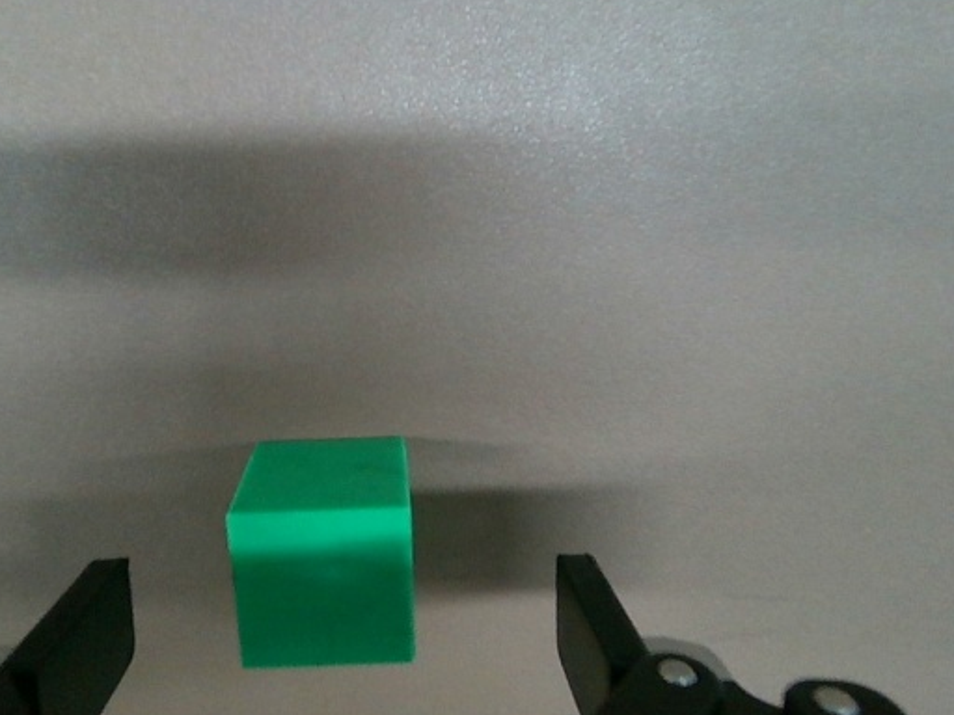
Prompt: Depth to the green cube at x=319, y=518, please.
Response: The depth of the green cube at x=319, y=518 is 13.1 cm.

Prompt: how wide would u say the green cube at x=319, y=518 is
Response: The green cube at x=319, y=518 has a width of 3.3 cm.

